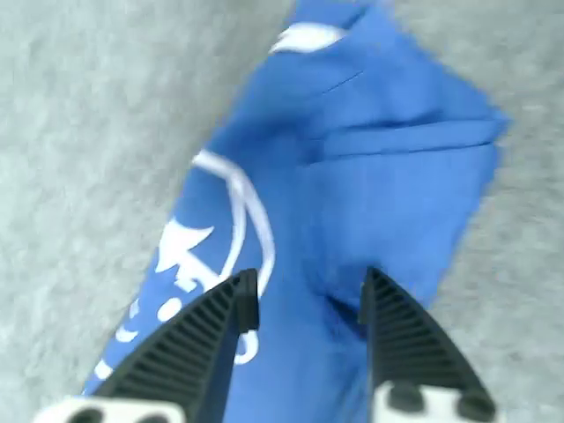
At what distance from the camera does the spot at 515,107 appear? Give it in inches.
about 7.4 in
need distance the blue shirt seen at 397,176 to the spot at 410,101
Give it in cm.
about 3.4 cm
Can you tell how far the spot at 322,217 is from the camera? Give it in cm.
about 19.2 cm
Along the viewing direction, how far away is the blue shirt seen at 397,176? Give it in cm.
about 18.0 cm
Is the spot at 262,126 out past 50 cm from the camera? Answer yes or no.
no
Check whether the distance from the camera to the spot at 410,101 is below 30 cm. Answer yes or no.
yes
